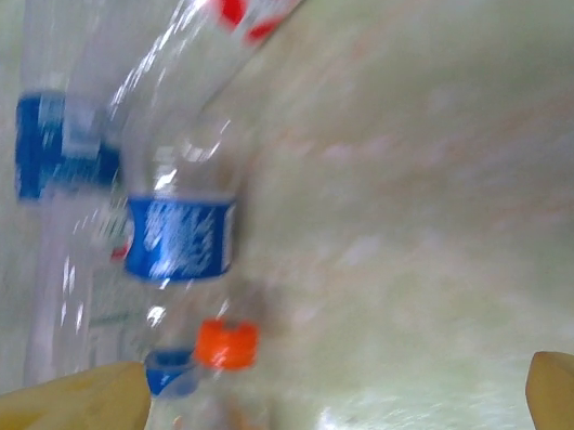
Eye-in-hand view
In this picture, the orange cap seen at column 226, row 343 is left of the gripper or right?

left

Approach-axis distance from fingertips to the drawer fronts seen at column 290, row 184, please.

drawer fronts not visible

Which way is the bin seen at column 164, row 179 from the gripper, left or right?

not in view

